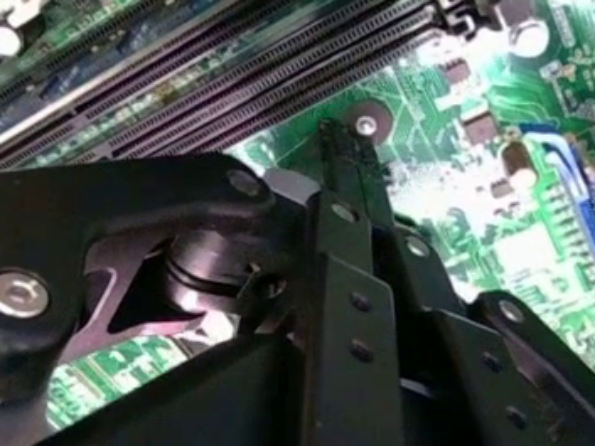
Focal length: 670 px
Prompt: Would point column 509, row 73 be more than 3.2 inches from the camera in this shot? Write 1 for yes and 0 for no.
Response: 1

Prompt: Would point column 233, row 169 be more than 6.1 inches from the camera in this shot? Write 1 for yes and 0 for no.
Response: 0

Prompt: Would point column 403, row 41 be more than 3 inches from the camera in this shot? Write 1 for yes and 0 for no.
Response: 1

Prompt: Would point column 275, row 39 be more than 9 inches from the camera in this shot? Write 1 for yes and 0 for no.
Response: 0

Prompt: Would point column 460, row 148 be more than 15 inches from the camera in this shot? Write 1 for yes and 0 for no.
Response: 0

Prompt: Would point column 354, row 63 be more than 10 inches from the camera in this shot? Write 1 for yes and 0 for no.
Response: 0

